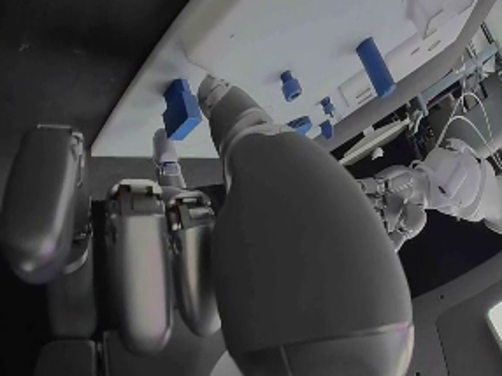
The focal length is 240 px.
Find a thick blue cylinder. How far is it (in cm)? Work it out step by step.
Pixel: (378, 71)
Endpoints: (363, 43), (389, 93)
Span in pixels = √((389 - 363)² + (93 - 43)²) = 56 px
Physical span ≈ 3.6 cm
Depth = focal length × physical span / span in pixels = 240 × 3.6 / 56 = 15.4 cm
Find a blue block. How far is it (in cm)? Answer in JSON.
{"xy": [181, 115], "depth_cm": 13.4}
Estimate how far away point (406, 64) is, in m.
0.260
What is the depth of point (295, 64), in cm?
15.2
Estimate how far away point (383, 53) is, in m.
0.223
